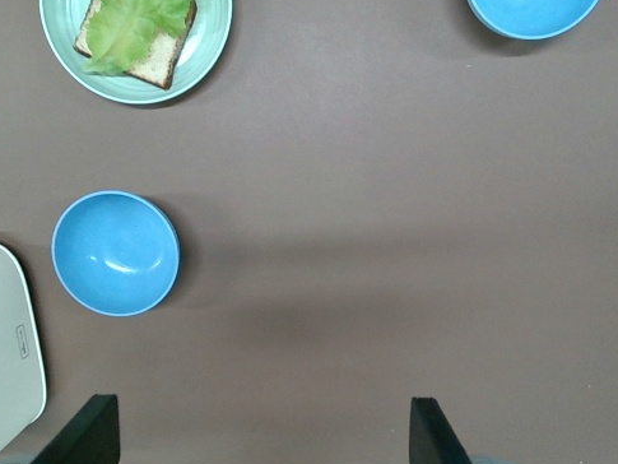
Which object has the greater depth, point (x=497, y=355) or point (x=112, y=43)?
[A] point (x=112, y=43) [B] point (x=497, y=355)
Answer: B
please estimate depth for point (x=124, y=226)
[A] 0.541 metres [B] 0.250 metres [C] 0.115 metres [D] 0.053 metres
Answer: A
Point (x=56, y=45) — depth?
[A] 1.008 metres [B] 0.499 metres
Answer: B
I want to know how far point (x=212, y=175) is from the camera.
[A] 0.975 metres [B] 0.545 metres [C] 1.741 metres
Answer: B
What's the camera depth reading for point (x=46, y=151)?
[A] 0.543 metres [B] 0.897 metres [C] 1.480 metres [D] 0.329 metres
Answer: A
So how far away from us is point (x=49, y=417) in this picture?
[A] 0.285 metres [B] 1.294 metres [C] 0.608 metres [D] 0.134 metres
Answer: C
